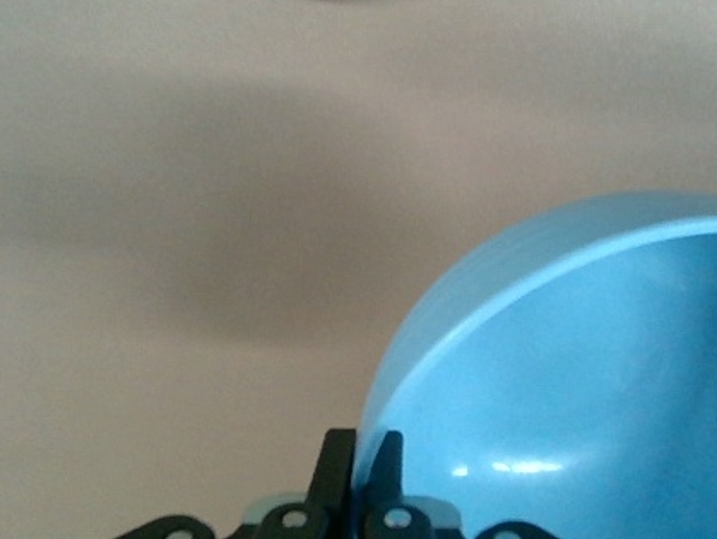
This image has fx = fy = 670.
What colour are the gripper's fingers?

The gripper's fingers are black.

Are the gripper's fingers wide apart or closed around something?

The fingers are closed around the rim of the object between them.

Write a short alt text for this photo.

A black robot gripper pinches the rim of a light blue bowl against a plain beige background.

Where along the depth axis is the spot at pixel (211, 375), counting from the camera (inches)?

Approx. 15.1 inches.

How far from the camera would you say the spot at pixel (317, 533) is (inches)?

Approx. 4.6 inches.

